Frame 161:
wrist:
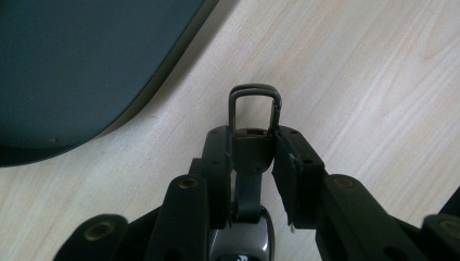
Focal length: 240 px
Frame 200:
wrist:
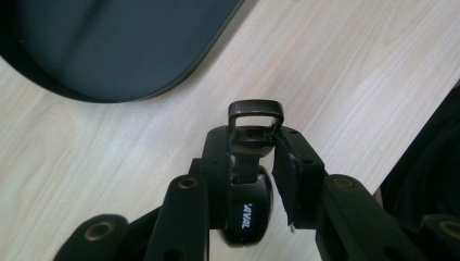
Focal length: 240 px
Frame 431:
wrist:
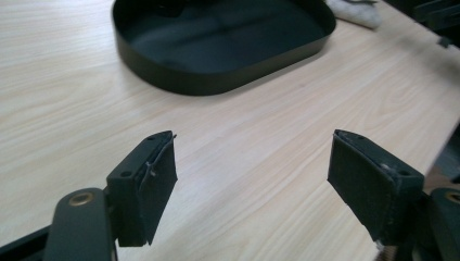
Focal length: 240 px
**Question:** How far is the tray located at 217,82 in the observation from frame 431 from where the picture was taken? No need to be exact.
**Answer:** 0.21 m.

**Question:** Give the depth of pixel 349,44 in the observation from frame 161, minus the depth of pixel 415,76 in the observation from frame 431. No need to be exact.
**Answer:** -0.21 m.

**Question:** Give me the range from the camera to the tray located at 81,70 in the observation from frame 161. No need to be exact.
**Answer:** 0.12 m.

